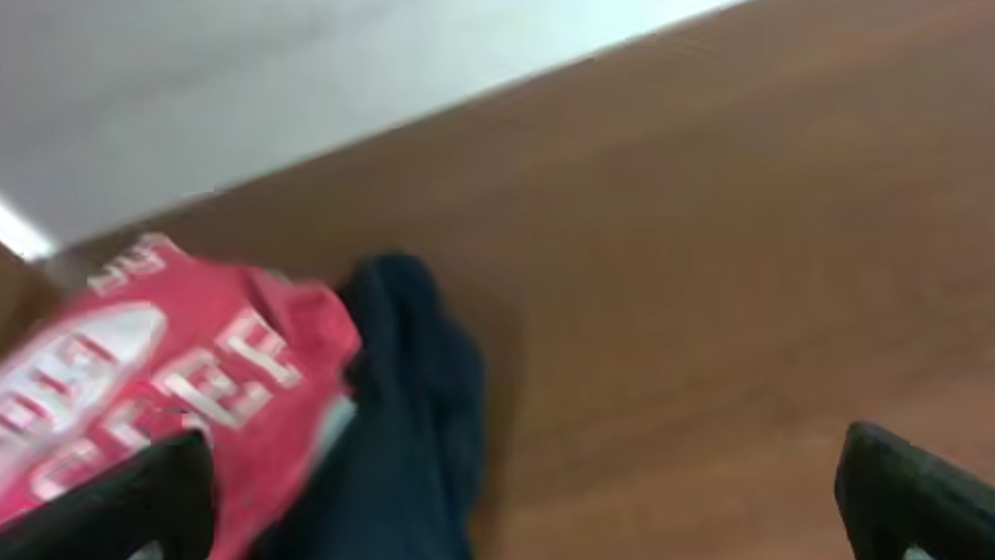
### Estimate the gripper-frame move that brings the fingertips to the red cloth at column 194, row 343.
left 7.4 inches / down 5.5 inches / forward 8.8 inches

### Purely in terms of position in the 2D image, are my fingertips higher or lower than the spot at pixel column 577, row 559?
higher

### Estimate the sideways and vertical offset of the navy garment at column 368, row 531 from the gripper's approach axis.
left 3.2 inches / down 7.9 inches

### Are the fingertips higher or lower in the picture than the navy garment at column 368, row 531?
higher

